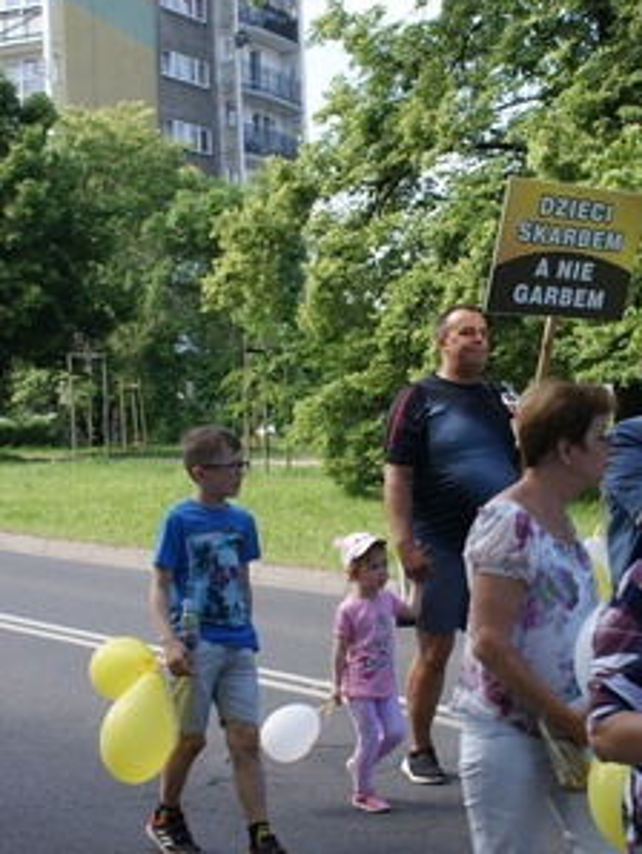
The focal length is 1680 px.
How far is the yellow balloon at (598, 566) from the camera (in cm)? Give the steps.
Endpoints: (593, 533), (602, 603)
True span ≈ 19.4 cm
Span in the image = √((602 - 593)² + (603 - 533)²) = 71 px
Distance = focal length × true span / span in the image = 1680 × 19.4 / 71 = 459.0 cm
